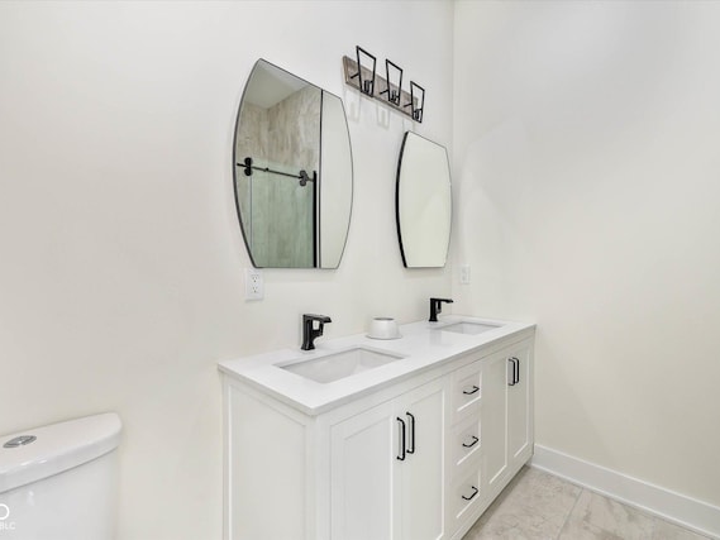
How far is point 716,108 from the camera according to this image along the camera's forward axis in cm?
154

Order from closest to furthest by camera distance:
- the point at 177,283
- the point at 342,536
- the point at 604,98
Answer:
the point at 342,536, the point at 177,283, the point at 604,98

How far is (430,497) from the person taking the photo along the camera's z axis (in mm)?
1264

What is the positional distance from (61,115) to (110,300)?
525 mm

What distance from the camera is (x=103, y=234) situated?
1037 mm

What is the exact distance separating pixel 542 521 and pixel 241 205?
192 centimetres

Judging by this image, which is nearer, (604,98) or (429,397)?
(429,397)

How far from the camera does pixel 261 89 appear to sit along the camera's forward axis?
54.6 inches

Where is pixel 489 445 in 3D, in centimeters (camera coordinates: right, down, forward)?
(60, 81, 163)

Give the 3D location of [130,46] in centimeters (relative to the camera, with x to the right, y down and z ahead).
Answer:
(-70, -69, 109)

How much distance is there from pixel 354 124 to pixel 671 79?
1497 mm

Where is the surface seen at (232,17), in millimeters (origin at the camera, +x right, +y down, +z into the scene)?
(-475, -940, 1317)

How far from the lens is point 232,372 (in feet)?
3.90

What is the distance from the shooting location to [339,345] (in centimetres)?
154

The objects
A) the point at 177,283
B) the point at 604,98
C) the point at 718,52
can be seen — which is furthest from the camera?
the point at 604,98

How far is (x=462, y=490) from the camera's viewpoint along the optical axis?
1450 millimetres

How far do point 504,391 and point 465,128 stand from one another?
1.68m

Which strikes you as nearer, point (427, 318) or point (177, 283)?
point (177, 283)

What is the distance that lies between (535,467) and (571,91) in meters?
2.14

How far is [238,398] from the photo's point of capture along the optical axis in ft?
3.91

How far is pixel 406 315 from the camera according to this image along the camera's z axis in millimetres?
2070

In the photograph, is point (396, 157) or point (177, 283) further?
point (396, 157)

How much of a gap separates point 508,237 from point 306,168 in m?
1.33
